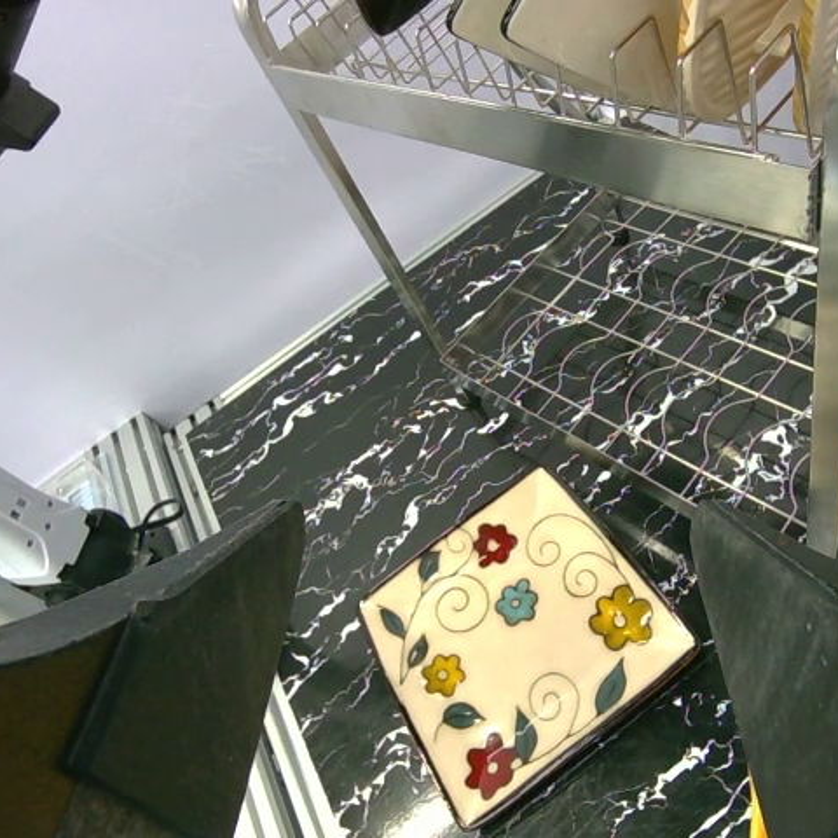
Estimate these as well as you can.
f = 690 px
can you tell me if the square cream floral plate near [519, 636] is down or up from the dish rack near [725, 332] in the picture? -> down
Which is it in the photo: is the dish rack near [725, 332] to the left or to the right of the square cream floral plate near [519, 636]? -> right
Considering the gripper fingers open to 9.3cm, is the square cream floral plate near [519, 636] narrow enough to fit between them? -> No
